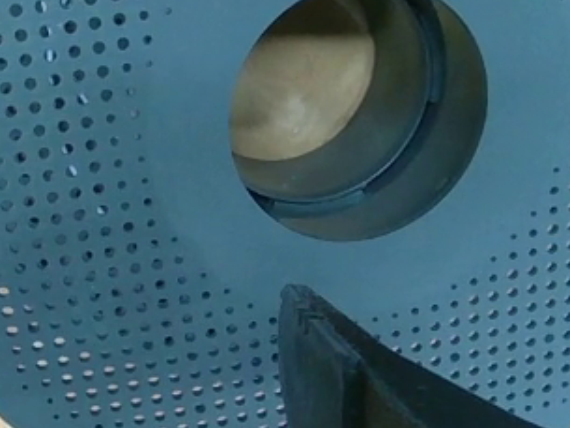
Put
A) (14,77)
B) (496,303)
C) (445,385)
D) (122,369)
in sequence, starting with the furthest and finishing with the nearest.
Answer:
(496,303)
(122,369)
(14,77)
(445,385)

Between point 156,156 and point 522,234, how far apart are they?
3.28 inches

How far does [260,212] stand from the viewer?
0.167 meters

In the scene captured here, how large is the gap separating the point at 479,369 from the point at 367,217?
46mm

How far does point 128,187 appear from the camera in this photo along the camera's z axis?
15.7 cm

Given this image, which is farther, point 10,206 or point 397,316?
point 397,316

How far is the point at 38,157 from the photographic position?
0.149 m

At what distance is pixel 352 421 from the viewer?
102 mm

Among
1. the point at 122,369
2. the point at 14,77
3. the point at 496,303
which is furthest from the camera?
the point at 496,303

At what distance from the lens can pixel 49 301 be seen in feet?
0.526

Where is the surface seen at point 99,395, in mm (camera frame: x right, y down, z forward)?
(-40, 39, 171)

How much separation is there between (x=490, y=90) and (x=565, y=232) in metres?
0.039

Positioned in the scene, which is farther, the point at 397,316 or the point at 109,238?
the point at 397,316

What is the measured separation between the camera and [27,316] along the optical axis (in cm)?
16.0

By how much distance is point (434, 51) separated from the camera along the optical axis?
179mm

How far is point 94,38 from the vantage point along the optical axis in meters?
0.145

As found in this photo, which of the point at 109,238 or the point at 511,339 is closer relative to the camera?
the point at 109,238

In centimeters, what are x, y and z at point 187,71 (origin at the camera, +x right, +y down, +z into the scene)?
(-1.9, -2.7, 15.3)

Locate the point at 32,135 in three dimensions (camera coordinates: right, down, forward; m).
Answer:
(-0.048, -0.015, 0.148)

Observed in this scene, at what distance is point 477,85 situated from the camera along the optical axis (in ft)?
0.570

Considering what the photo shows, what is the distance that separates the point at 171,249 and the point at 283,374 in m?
0.035

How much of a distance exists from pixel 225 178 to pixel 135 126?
0.070 feet

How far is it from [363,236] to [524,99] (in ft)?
0.140
